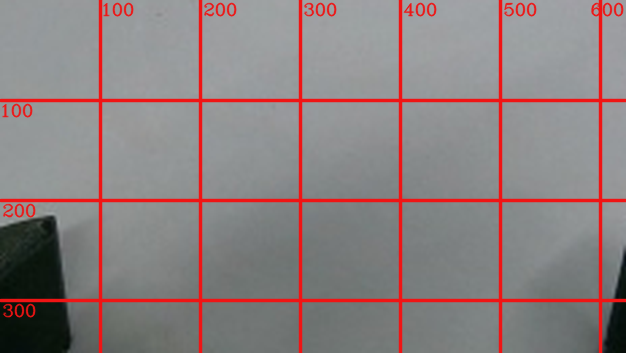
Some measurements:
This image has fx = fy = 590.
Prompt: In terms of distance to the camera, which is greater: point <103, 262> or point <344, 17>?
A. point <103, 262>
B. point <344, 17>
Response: B

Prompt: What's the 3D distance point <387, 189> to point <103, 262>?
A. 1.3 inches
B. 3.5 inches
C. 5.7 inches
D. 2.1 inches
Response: D

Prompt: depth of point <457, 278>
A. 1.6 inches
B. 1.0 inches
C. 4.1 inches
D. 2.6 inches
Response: C

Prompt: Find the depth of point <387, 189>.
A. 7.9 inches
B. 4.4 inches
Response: B

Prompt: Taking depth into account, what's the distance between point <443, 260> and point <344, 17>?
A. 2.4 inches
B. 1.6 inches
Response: A

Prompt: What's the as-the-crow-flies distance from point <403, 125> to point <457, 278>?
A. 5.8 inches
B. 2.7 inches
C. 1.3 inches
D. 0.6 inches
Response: C

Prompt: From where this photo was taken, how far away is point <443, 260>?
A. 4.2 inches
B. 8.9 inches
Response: A

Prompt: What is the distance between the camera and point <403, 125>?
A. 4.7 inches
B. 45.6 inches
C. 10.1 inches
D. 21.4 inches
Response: A

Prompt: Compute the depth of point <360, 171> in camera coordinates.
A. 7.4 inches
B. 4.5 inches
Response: B

